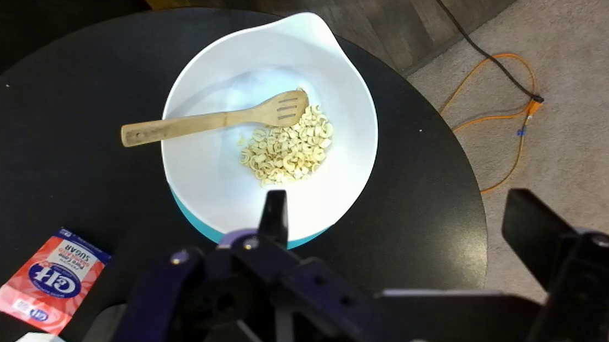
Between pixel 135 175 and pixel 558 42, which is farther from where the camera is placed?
pixel 558 42

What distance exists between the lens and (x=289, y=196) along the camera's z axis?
0.65 meters

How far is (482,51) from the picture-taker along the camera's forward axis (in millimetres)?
1375

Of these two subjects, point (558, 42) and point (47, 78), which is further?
point (558, 42)

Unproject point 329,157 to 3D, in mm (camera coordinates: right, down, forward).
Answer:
(40, -21, 645)

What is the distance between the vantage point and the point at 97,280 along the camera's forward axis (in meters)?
0.76

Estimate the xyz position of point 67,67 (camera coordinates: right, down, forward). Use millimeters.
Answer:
(-357, -157, 625)

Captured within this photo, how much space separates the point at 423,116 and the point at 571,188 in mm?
1265

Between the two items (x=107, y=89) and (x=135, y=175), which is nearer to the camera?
(x=107, y=89)

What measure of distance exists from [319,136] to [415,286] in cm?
40.1

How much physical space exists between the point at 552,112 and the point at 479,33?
0.43 m

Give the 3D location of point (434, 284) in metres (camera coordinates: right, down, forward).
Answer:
(0.271, 0.237, 0.824)

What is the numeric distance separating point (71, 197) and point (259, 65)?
392mm

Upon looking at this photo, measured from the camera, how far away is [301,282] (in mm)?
92

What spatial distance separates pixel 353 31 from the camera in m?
1.33

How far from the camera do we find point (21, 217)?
2.311 feet

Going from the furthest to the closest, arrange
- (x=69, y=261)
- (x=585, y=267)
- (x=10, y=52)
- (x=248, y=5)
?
(x=248, y=5) → (x=10, y=52) → (x=69, y=261) → (x=585, y=267)

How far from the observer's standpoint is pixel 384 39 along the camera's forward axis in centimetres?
134.6

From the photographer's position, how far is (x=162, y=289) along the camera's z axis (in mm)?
98

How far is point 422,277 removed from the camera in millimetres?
815

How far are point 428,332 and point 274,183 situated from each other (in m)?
0.59

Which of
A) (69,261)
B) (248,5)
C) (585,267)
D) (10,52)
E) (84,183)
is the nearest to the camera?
(585,267)

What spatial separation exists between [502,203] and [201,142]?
4.531ft
